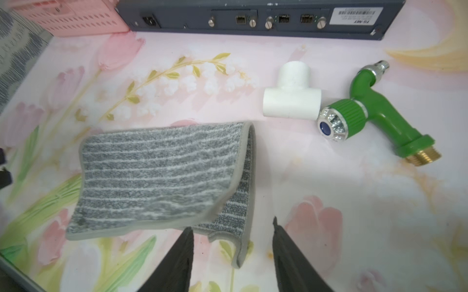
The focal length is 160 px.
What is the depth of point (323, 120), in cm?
17.2
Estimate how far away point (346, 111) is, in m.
0.160
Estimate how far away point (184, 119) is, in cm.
24.7
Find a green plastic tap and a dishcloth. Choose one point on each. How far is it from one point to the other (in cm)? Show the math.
Green plastic tap: at (343, 118), depth: about 15.8 cm
Dishcloth: at (161, 177), depth: about 21.7 cm
Gap across the image: about 21.1 cm
Depth gap = 21.7 - 15.8 = 5.9 cm
Total distance = sqrt(gap across the image^2 + depth gap^2) = sqrt(21.1^2 + 5.9^2) = 21.9 cm
